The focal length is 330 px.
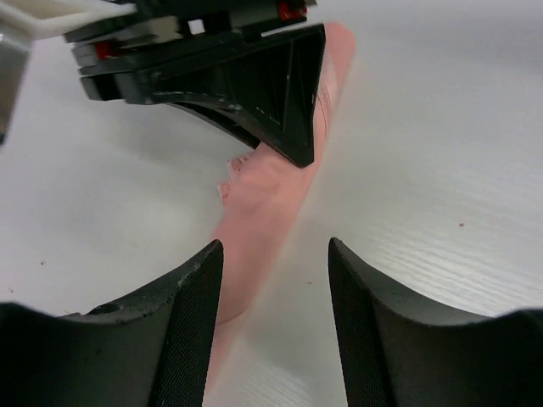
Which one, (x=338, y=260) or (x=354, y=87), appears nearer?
(x=338, y=260)

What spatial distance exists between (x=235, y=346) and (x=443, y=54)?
0.25 m

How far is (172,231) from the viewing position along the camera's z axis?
9.22 inches

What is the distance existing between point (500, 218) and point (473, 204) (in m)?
0.02

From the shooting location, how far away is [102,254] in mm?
238

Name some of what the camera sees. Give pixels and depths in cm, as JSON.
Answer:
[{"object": "roll", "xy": [266, 191], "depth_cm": 19.9}]

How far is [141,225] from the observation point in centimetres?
24.0

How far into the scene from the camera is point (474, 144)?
0.22 m

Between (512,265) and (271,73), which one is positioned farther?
(512,265)

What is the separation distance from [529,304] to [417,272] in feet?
0.20

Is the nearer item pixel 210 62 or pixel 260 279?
pixel 210 62

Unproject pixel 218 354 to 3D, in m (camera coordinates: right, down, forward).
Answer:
(-0.036, 0.093, 0.204)

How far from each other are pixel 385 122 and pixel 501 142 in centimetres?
7.6

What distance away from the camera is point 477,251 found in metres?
0.20

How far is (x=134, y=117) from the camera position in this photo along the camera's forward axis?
0.892 feet

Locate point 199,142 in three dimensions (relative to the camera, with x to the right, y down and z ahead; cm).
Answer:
(-5.8, -4.7, 25.4)

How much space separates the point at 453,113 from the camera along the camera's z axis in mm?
229

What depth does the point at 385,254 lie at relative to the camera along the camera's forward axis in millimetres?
207
